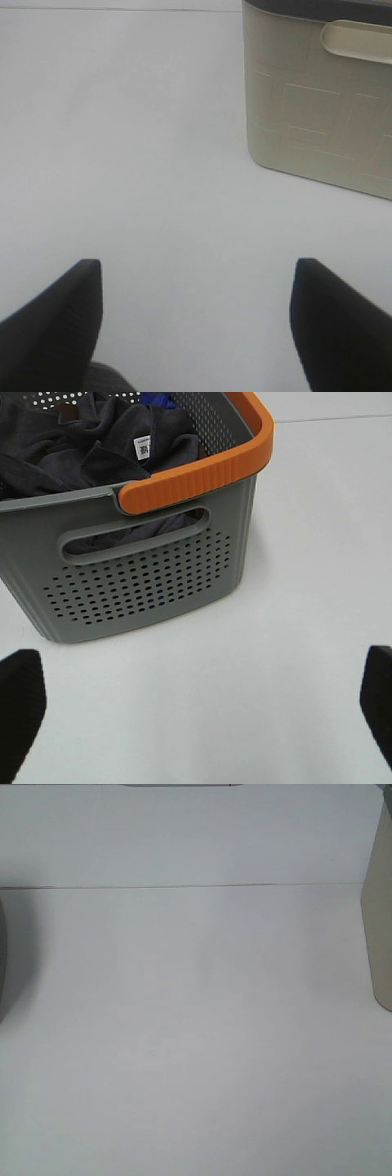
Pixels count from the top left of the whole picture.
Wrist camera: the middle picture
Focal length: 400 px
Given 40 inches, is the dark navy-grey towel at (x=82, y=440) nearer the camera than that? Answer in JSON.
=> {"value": true}
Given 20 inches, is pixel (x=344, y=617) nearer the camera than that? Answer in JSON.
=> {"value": true}
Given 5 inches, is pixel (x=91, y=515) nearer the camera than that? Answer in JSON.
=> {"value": false}
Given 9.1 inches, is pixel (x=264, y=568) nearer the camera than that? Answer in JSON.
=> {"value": false}
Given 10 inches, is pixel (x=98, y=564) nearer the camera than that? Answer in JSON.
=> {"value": false}
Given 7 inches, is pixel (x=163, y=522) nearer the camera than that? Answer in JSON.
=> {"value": false}
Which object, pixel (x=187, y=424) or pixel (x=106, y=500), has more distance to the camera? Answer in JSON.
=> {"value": "pixel (x=187, y=424)"}
